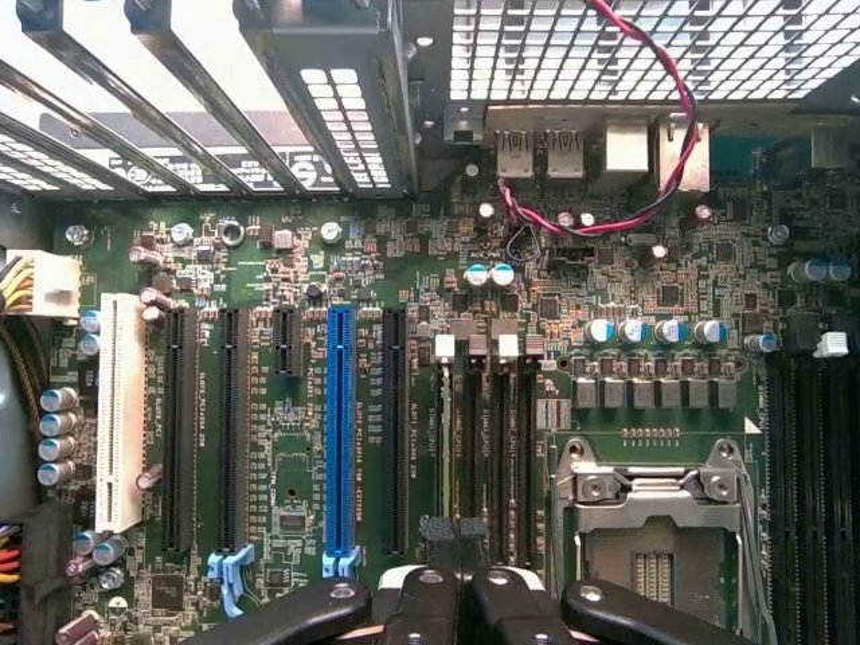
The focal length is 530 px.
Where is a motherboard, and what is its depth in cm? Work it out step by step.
Pixel: (386, 386)
Endpoints: (79, 408), (768, 405)
Span in the image = √((768 − 79)² + (408 − 405)²) = 689 px
True span ≈ 26.4 cm
Depth = focal length × true span ÷ span in the image = 530 × 26.4 ÷ 689 = 20.3 cm
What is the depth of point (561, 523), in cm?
19.6
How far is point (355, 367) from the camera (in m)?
0.201
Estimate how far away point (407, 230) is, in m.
0.205
